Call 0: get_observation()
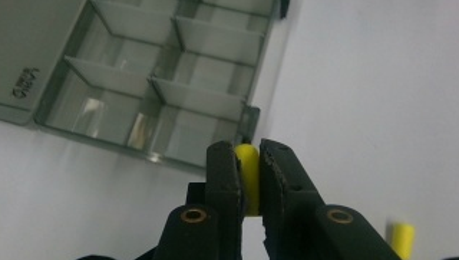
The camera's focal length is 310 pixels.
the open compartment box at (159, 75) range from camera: 9 inches
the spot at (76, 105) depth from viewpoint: 9 inches
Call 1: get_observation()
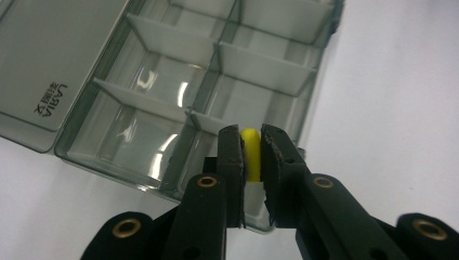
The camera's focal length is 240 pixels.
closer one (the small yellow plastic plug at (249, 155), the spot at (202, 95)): the small yellow plastic plug at (249, 155)
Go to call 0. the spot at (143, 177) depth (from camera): 9 inches
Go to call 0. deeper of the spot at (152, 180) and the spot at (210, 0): the spot at (210, 0)
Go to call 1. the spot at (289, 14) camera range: 7 inches
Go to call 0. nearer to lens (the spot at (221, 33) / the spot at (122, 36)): the spot at (221, 33)
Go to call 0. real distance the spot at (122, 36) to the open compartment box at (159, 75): 3 inches
